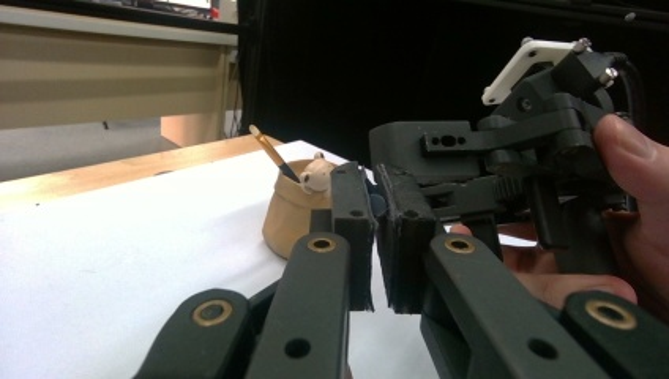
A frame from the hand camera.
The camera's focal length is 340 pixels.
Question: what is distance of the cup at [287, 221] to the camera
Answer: 30.9 centimetres

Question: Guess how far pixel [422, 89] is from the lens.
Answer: 103.6 centimetres

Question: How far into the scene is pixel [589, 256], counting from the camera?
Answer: 15.5 centimetres

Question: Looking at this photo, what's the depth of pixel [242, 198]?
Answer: 41.0 centimetres

